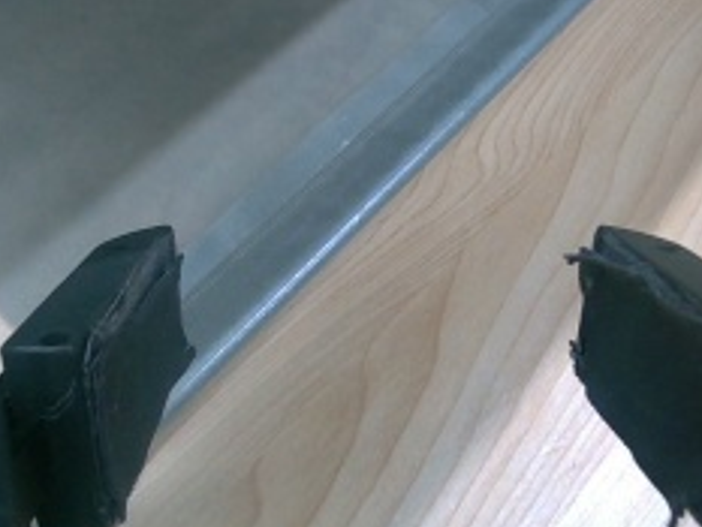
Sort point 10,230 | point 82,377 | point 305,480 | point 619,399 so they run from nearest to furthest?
point 82,377, point 619,399, point 305,480, point 10,230

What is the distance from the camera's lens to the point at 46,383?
0.072 meters

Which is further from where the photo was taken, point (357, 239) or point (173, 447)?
point (357, 239)

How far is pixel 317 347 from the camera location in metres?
0.232

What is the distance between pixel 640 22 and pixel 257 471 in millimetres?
259

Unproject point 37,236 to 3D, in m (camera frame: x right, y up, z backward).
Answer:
(-0.117, 0.010, -0.241)

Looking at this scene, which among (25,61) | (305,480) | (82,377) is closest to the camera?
(82,377)

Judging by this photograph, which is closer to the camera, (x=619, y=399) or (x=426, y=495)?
(x=619, y=399)

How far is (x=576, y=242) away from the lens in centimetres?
25.7

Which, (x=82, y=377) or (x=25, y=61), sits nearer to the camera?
(x=82, y=377)

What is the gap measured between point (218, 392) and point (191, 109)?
11.8 cm

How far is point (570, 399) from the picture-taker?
23.1cm

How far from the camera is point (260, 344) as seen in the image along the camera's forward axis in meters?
0.231

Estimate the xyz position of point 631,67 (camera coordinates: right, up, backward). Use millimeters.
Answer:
(123, 86, -294)

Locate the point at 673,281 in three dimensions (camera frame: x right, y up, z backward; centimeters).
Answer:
(4.3, -0.2, -8.8)

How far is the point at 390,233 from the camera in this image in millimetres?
252

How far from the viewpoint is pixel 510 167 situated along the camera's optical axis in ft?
0.881

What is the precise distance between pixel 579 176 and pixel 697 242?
0.052m

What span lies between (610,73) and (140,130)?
0.664ft

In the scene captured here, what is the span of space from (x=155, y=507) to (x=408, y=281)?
0.117 metres

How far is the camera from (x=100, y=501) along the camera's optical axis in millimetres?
76

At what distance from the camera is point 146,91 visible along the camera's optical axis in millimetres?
270

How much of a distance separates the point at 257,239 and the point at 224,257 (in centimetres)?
1.4
